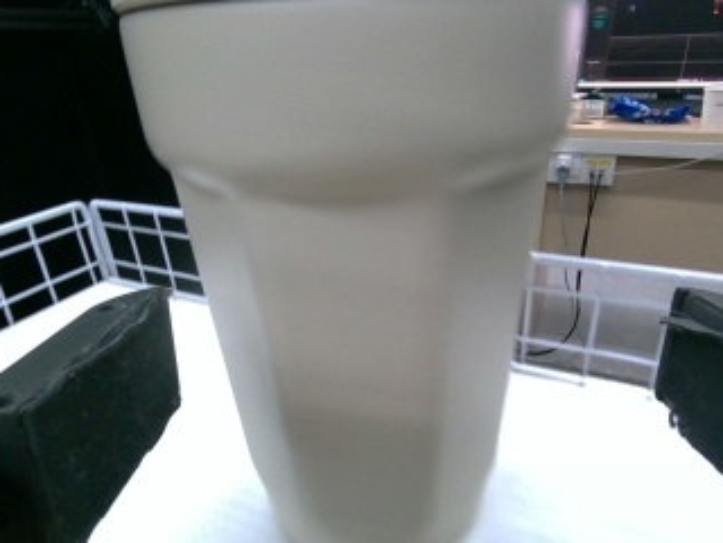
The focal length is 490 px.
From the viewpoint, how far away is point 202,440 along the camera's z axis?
7.21 inches

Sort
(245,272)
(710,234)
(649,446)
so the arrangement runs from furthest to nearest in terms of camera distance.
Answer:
(710,234), (649,446), (245,272)

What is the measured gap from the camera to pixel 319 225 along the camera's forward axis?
0.087m

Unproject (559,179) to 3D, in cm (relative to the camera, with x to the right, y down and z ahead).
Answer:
(57.1, -26.4, 139.9)

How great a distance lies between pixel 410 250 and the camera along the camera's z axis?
0.290 feet

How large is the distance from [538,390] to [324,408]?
0.399 feet

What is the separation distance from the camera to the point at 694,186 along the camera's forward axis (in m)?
1.272

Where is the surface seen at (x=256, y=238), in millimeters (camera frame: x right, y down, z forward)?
(-20, -6, 92)

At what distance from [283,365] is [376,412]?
22mm

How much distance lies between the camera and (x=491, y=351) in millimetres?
110

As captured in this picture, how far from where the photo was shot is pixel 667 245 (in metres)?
1.351

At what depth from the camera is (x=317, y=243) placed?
0.089m

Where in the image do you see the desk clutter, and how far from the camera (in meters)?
[687,107], 1.397 meters

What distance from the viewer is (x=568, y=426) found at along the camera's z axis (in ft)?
0.581

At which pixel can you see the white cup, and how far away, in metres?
(371,261), 0.089 metres

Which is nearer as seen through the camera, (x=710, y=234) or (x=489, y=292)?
(x=489, y=292)

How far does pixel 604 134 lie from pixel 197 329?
1.370 metres

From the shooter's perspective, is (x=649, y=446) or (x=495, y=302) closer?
(x=495, y=302)

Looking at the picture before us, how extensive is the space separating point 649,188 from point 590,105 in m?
0.355
